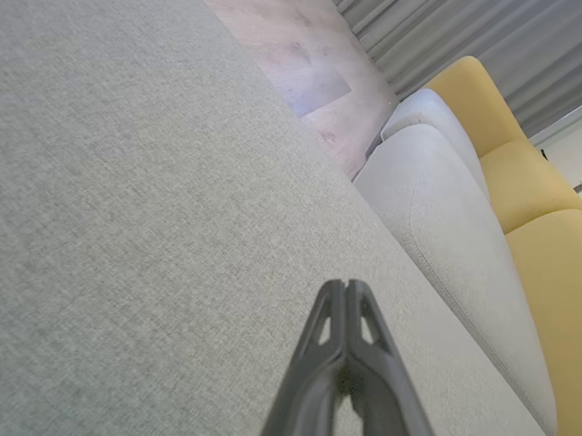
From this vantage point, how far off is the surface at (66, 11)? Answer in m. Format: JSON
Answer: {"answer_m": 0.223}
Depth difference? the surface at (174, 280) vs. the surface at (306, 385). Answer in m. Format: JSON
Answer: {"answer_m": 0.099}
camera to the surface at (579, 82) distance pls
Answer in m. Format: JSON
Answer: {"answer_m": 2.967}
